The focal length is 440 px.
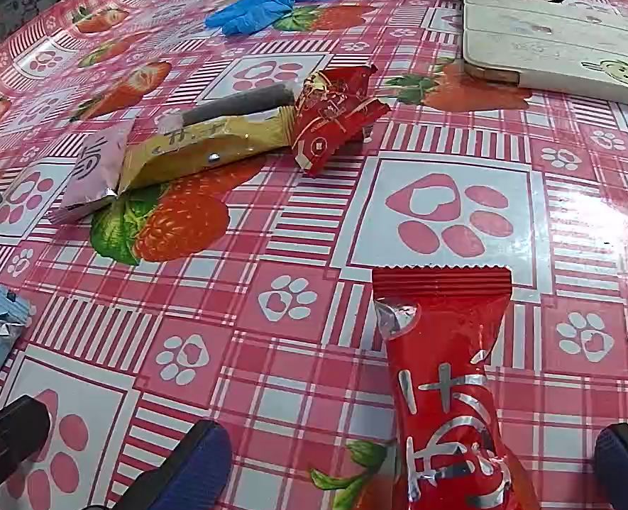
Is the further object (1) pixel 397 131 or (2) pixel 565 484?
(1) pixel 397 131

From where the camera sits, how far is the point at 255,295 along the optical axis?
0.487 feet

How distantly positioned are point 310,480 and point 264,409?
0.082 feet

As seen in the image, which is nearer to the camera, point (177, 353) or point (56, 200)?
point (177, 353)

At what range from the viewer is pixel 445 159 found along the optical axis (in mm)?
180

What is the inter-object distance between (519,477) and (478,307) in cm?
4.8

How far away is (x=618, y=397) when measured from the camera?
99mm

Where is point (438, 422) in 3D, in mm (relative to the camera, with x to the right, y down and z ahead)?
(27, 37, 89)

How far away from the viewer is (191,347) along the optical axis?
13.9 cm

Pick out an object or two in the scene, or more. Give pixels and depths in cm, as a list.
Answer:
- red snack packet [454,447]: 8.3 cm

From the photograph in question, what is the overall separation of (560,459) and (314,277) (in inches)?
3.80

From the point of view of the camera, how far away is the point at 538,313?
0.124m

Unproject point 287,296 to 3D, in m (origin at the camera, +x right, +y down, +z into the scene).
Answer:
(-0.009, 0.014, 0.145)

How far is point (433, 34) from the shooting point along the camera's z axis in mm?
288

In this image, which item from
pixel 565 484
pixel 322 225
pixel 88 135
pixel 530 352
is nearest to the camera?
pixel 565 484

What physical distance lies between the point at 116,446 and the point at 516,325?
0.434 ft

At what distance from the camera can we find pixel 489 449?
0.272 ft

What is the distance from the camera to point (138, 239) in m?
0.181
